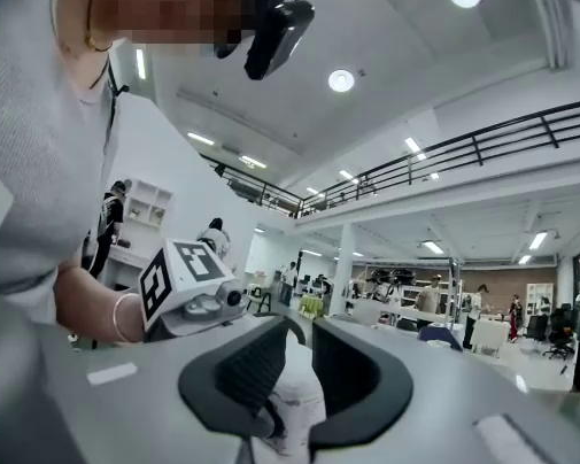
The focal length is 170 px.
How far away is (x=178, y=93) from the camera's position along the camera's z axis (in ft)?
14.939

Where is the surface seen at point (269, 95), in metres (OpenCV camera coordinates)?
(-0.682, -4.148, 4.499)

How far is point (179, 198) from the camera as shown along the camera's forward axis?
2836 millimetres

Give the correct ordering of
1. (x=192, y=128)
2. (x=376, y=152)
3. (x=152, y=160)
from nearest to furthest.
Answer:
(x=152, y=160), (x=376, y=152), (x=192, y=128)

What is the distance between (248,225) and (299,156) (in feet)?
15.468

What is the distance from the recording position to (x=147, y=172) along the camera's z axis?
2516mm

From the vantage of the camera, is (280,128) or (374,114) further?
(280,128)

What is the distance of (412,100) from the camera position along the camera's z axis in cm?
279.2

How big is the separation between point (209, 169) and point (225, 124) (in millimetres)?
4183

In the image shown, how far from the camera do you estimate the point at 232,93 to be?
181.44 inches

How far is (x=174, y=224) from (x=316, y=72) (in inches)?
187.82

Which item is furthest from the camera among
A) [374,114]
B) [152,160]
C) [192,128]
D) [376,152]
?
[192,128]

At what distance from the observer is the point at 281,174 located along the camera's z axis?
27.444 ft

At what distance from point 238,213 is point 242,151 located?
205.82 inches

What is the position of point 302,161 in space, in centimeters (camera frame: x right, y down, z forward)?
(49.5, -288.2, 675.9)

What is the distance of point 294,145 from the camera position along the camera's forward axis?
6.298 metres

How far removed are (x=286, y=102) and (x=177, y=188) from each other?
409.5 centimetres

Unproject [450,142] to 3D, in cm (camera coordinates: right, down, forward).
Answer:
(275.1, -155.5, 209.5)

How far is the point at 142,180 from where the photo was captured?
2464mm

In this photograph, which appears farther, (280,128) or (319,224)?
(280,128)

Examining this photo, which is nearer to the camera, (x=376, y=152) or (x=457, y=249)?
(x=457, y=249)

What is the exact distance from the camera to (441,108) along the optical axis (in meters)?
2.391

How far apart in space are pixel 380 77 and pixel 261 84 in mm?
3258
